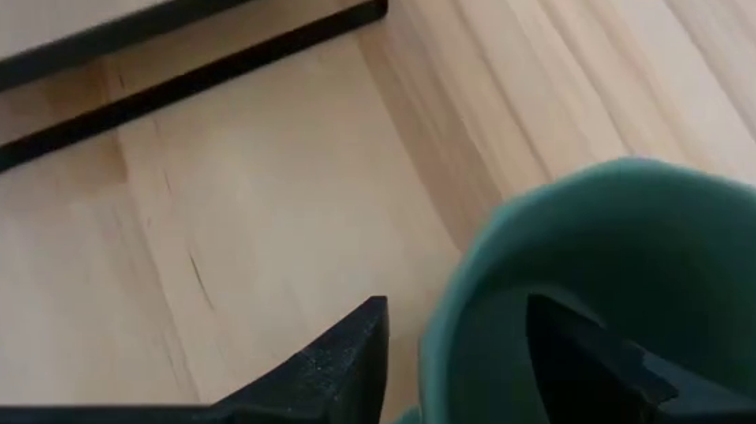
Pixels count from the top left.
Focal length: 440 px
> Please estimate how far the thin black bar at (22, 150) lies ahead of the gripper tips along its pointing axis.
(1) 11.5 centimeters
(2) 8.0 centimeters
(3) 16.5 centimeters
(2) 8.0 centimeters
> Operator question: is the thin black bar at (22, 150) to the gripper's left in this view?
(1) Yes
(2) No
(1) Yes
